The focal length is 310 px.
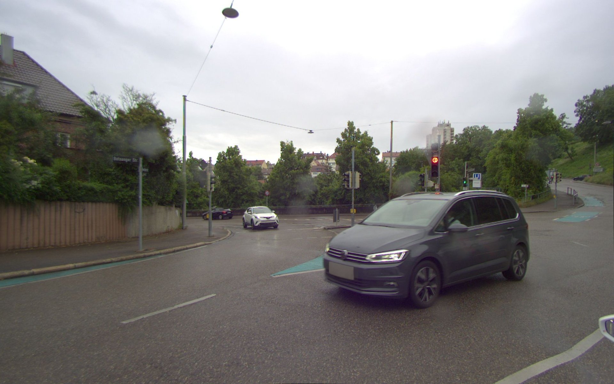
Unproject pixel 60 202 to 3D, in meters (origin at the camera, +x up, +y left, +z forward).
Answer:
(-0.29, 9.03, 11.41)

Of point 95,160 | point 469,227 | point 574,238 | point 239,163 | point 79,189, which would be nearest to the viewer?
point 469,227

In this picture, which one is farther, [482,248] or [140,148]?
[140,148]

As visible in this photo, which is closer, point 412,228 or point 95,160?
point 412,228

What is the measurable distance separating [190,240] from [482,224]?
1115cm

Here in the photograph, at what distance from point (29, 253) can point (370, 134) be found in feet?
108

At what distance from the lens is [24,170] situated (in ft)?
34.6

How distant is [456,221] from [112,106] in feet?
48.0

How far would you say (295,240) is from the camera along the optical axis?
12.7 metres

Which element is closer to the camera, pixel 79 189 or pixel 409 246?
pixel 409 246

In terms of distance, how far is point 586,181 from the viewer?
62.8m

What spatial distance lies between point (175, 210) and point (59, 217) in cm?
924

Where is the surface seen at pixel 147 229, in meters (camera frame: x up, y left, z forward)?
(-1.72, 8.22, 15.97)

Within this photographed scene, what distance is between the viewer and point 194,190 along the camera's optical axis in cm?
4906

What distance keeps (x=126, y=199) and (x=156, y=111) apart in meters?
4.00

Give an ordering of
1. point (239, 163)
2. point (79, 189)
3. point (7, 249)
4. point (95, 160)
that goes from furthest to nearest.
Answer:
point (239, 163), point (95, 160), point (79, 189), point (7, 249)

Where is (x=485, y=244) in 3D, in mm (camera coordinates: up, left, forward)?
(-810, -2945, 5276)

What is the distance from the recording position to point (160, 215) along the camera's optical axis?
17.2 metres

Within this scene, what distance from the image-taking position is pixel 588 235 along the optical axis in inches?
473

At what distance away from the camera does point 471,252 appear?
5.03 m

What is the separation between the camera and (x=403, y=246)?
15.3 feet

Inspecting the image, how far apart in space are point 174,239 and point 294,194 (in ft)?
93.0

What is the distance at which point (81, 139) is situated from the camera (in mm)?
19517
